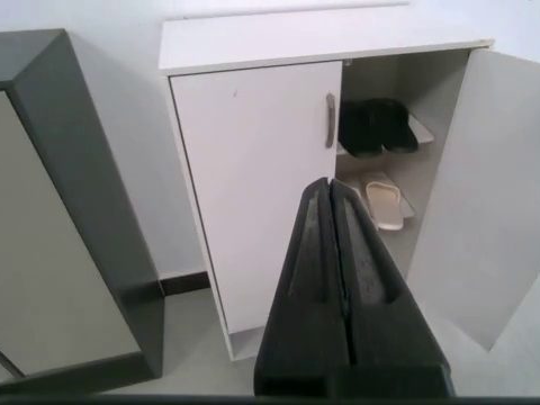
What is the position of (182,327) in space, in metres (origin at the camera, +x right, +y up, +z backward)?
(-0.245, -0.353, -1.072)

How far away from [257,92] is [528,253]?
52.9 centimetres

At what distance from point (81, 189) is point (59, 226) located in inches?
2.78

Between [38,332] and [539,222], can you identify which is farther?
[38,332]

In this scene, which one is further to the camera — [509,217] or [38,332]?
[38,332]

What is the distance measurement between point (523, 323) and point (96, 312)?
3.567 feet

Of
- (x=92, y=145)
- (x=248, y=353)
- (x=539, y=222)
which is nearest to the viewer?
(x=539, y=222)

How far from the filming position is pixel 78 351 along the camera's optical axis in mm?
824

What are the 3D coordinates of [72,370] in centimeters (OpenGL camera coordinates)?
(-44.8, -38.3, -88.3)

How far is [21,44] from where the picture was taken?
618 millimetres

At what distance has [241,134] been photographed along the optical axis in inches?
22.66

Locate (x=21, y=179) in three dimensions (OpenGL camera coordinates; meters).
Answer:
(-0.348, 0.032, -0.554)

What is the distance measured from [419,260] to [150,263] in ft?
2.298

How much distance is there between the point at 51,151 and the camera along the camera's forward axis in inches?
21.88

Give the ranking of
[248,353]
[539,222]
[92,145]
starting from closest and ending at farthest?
[539,222], [92,145], [248,353]

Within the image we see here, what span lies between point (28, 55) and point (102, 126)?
26.6 cm

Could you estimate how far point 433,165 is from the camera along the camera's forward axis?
2.411ft

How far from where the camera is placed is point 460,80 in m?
0.613

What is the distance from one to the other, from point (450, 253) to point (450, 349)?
1.156 feet

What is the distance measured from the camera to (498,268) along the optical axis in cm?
67.4

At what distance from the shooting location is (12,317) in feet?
2.381

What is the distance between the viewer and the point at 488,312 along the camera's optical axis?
0.732 meters

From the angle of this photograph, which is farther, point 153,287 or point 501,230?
point 153,287
